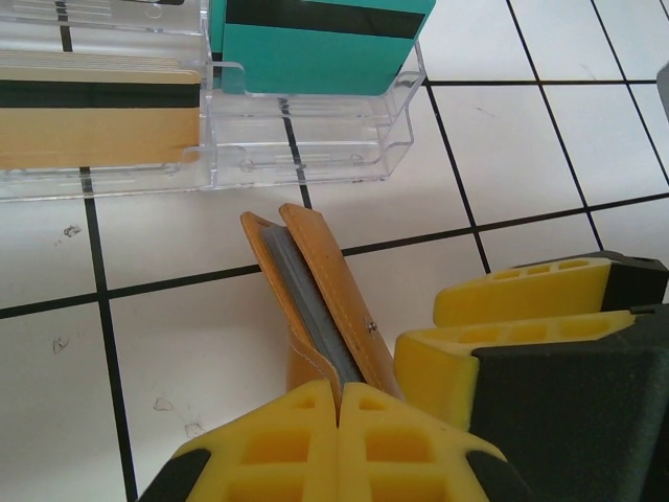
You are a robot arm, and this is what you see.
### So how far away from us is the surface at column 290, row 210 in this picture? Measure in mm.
Roughly 139 mm from the viewpoint.

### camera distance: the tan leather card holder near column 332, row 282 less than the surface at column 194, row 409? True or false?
true

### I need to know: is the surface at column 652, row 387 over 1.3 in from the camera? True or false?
true

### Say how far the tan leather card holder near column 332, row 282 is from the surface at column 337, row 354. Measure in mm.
~23 mm

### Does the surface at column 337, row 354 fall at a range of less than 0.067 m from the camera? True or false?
false

